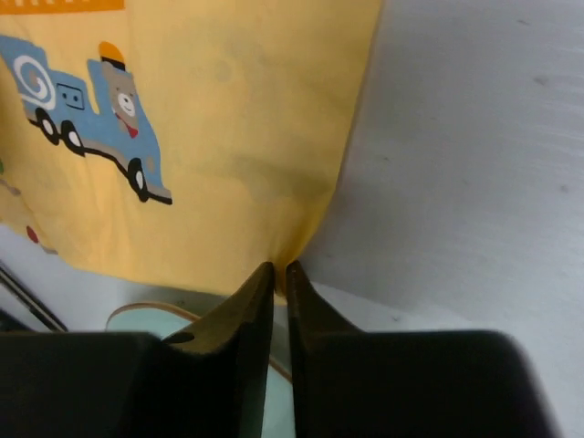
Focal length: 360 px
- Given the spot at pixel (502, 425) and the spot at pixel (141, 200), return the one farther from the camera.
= spot at pixel (141, 200)
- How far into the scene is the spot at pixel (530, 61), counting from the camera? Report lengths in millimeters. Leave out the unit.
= 79
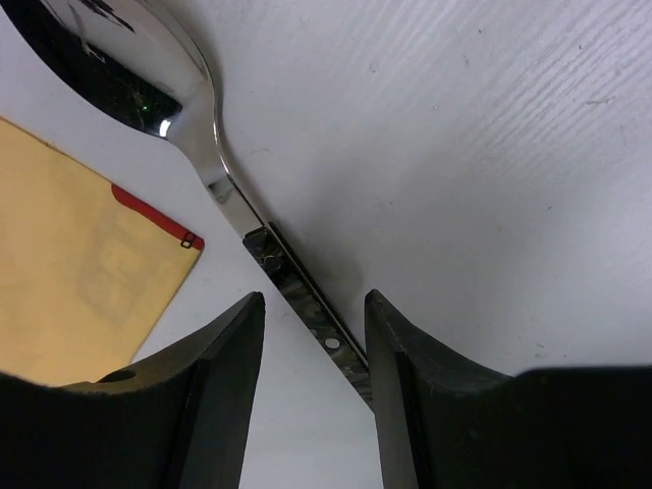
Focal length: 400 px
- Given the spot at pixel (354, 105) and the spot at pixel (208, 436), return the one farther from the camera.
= spot at pixel (354, 105)
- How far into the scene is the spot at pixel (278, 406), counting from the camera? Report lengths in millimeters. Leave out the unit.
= 212
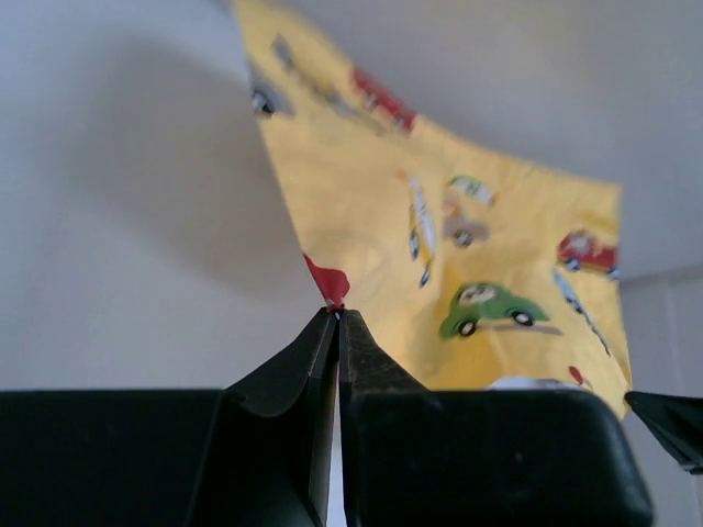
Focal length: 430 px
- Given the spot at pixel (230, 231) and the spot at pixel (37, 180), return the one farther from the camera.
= spot at pixel (230, 231)
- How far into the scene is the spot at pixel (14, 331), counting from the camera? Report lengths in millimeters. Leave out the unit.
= 294
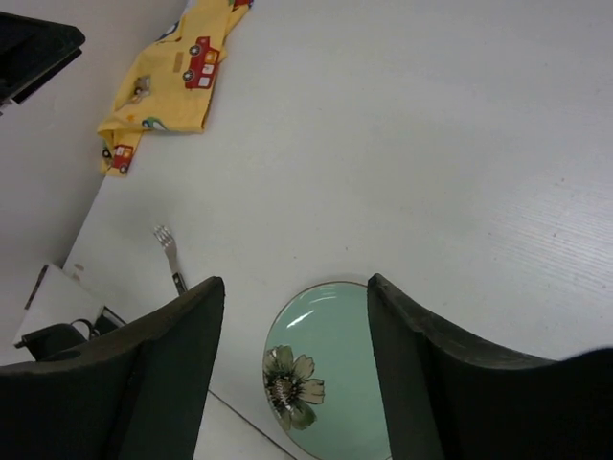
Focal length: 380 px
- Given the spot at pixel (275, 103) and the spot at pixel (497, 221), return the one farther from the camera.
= spot at pixel (275, 103)
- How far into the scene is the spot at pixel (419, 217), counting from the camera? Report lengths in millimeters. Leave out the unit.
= 443
